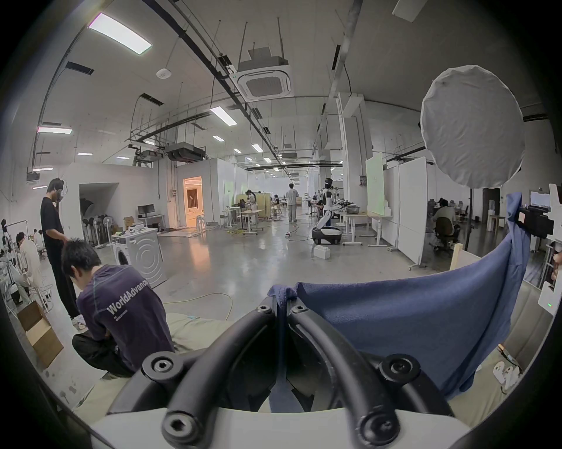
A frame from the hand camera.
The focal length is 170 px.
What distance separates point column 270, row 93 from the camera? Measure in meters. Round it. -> 2.6
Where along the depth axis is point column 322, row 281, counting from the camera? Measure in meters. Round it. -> 2.2
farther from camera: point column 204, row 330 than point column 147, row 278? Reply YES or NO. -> NO
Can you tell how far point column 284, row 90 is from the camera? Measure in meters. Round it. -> 2.6
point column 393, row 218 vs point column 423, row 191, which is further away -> point column 393, row 218
